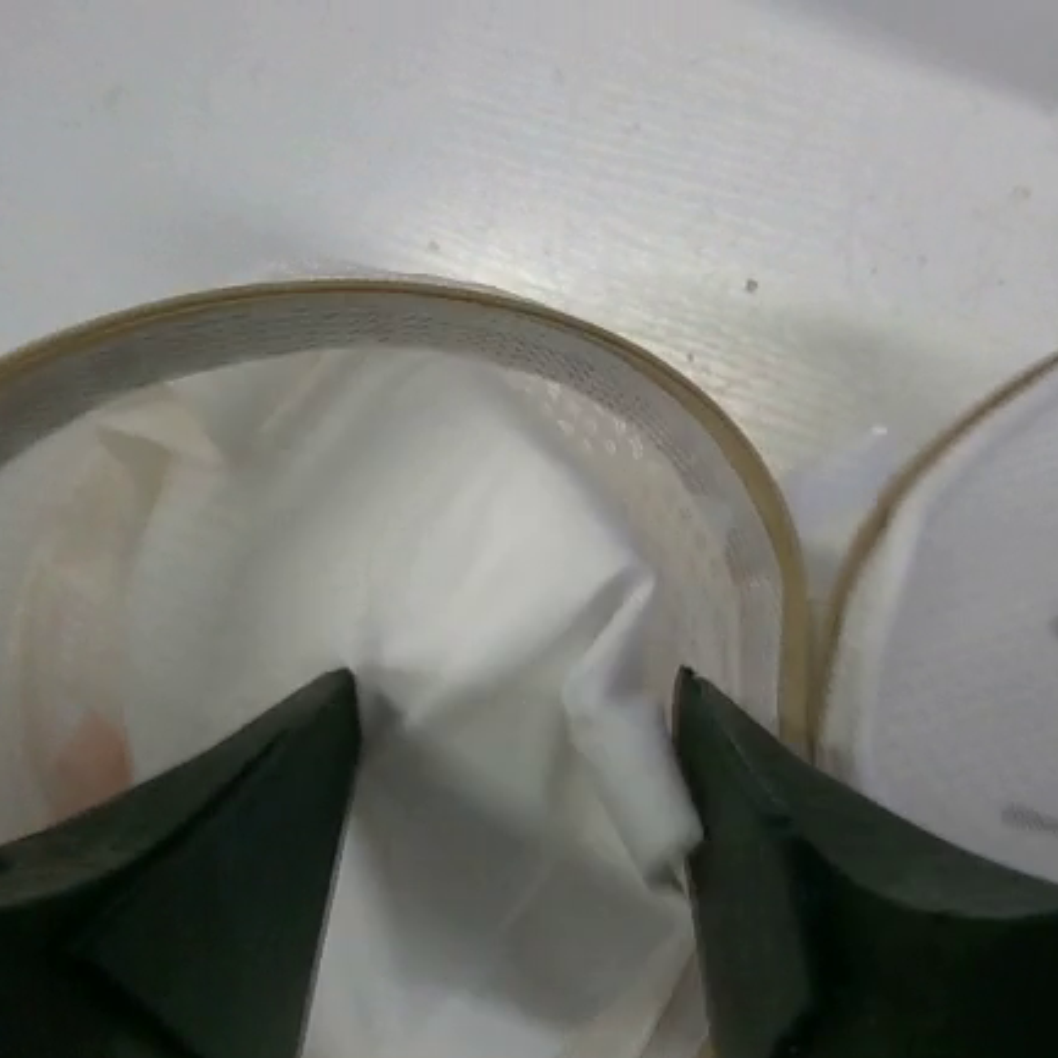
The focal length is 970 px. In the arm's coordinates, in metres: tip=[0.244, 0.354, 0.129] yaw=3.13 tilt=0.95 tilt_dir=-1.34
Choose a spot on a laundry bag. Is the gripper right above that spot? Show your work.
Laundry bag: at (494, 514)
Spot straight below the gripper: (510, 700)
Offset right in the image ≈ 0.000 m
Offset up in the image ≈ 0.029 m
Image right, in the arm's axes = (cos(yaw), sin(yaw)) = (cos(3.13), sin(3.13)) = (-1.000, 0.012)
Image up, in the arm's axes = (-sin(yaw), cos(yaw)) = (-0.012, -1.000)
Move = offset right × image right + offset up × image up = 0.000 × (-1.000, 0.012) + 0.029 × (-0.012, -1.000) = (0.000, -0.029) m
Goal = tip + move = (0.244, 0.354) + (0.000, -0.029) = (0.244, 0.325) m
Distance to move = √(0.000² + (-0.029)²) = 0.029 m
Lined up (within 0.02 m)? 0.029 ≥ 0.02, so no
